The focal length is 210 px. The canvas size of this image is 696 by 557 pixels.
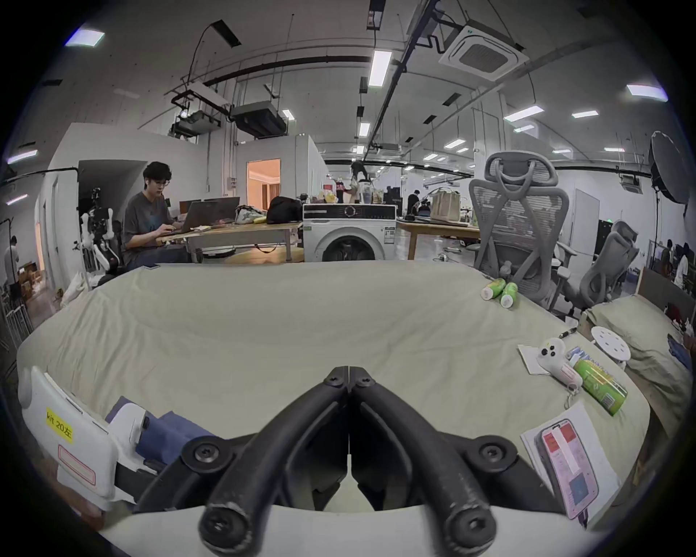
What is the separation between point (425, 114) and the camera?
5852 mm

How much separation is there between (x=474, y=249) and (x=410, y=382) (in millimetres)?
1142

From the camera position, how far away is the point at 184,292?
1.891 ft

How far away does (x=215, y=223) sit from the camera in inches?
47.16

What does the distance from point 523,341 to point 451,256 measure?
3.796 m

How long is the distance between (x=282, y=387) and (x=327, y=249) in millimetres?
1102

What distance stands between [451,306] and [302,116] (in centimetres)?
809.5

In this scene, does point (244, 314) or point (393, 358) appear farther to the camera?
point (244, 314)

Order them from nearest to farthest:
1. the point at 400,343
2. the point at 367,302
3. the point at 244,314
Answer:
the point at 400,343, the point at 244,314, the point at 367,302

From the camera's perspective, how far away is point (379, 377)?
0.984 ft

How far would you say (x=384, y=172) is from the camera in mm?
7208

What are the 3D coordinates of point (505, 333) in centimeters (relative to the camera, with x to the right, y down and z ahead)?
(37.3, 13.0, 38.3)

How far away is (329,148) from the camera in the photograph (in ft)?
22.502

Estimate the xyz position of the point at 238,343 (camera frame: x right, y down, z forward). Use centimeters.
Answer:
(-21.9, 13.0, 36.3)

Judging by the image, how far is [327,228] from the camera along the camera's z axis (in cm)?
124.6

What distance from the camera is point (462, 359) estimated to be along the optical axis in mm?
322

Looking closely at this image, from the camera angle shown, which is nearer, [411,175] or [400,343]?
[400,343]

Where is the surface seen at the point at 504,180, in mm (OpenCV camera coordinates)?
(667, -419, 646)

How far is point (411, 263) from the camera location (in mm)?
972

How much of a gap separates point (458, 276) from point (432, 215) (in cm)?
75.9

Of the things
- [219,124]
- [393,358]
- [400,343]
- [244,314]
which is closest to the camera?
[393,358]

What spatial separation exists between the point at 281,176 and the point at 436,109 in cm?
613.8
